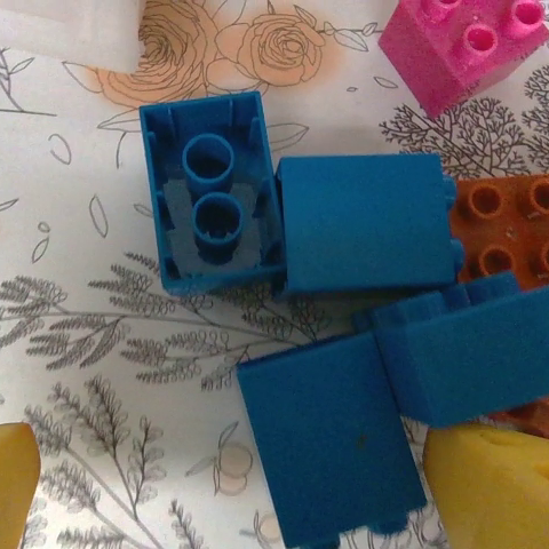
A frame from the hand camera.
Question: How far ahead of the fingertips, along the gripper's axis, is the blue lego at x=216, y=211?
a) 7.4 cm
b) 12.3 cm
c) 4.4 cm
Answer: c

Question: From the tips of the fingers, how far is it to the pink brick at x=450, y=48?
a) 21.4 cm
b) 12.0 cm
c) 6.8 cm
Answer: b

Question: in the cam frame, jaws up or down toward the blue lego at x=216, y=211
a) up
b) down
Answer: a

